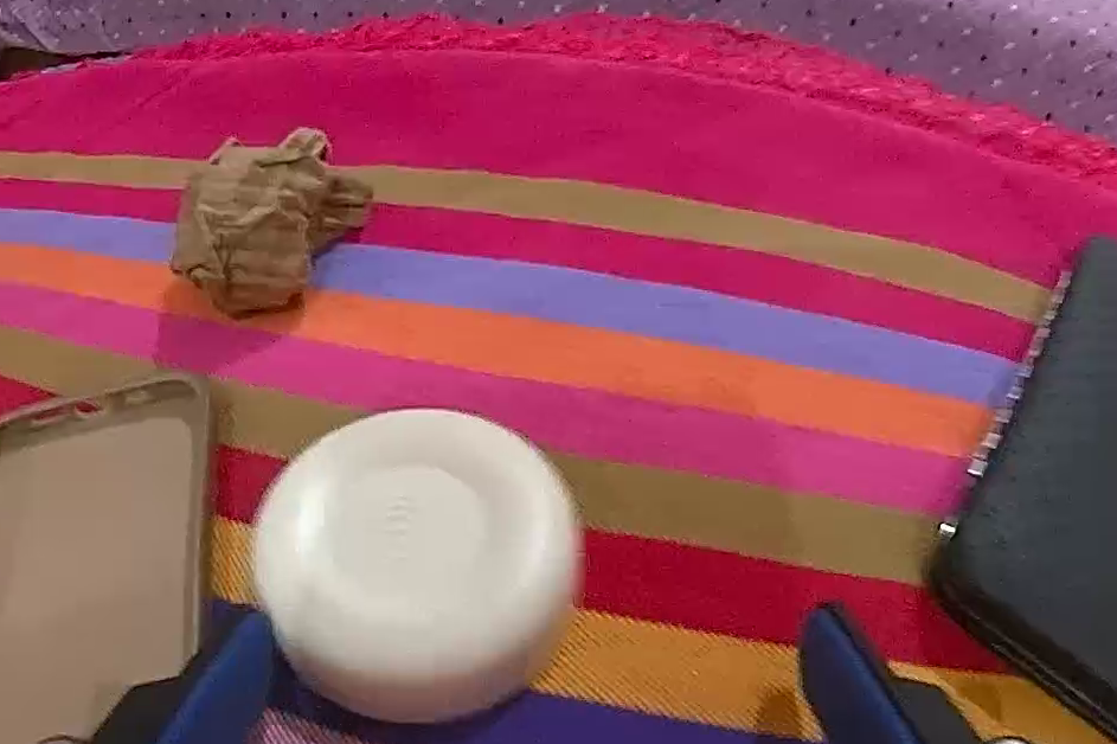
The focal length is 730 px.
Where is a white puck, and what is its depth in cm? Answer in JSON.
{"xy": [417, 560], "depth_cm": 11.0}
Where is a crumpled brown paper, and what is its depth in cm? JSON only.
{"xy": [263, 217], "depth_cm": 16.3}
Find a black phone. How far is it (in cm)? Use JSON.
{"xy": [1116, 502], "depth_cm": 11.8}
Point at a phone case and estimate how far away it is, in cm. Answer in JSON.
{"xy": [68, 560], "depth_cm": 13.3}
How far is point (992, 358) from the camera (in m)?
0.162
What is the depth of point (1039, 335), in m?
0.155
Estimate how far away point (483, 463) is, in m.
0.121
